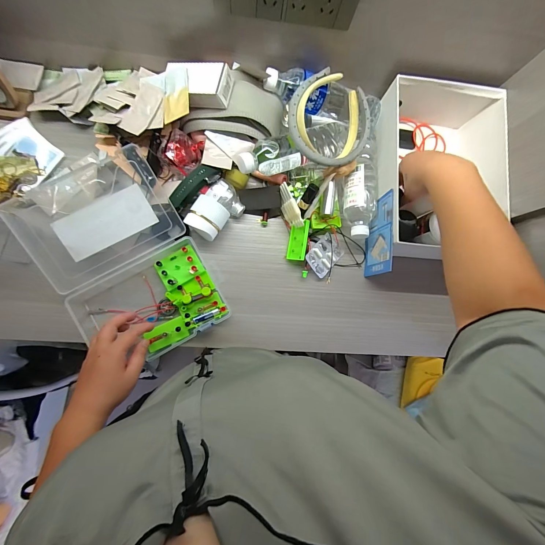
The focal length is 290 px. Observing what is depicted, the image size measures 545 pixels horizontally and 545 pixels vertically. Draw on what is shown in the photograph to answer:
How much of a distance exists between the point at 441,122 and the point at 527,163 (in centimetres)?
23.6

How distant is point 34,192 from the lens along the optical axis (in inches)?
19.34

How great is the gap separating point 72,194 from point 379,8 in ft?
2.048

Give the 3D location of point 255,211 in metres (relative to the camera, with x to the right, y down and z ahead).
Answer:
(-0.033, -0.118, 0.557)

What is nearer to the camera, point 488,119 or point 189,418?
point 189,418

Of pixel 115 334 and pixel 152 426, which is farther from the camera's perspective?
pixel 115 334

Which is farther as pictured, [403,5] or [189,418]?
[403,5]

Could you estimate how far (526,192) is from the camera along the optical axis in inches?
18.06

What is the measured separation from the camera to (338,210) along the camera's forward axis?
0.546 meters

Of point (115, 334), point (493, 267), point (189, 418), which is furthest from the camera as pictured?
point (115, 334)

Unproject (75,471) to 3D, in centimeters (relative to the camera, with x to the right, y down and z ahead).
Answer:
(-15.5, 15.7, 22.5)

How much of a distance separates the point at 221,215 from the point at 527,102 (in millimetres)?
539

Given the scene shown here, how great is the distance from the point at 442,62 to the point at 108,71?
61.2 cm

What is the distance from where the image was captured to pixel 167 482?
208 millimetres

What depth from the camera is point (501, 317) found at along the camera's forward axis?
27.9 centimetres

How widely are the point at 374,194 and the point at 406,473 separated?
1.479 feet

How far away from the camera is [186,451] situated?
0.716 feet

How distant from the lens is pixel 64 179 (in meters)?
0.516

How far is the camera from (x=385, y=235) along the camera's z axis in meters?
0.491

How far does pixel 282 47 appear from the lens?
501mm

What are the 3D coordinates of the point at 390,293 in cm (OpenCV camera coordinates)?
(22.4, 4.0, 54.4)

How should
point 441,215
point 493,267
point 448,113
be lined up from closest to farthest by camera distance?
point 493,267 → point 441,215 → point 448,113

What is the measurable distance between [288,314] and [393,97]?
16.93 inches
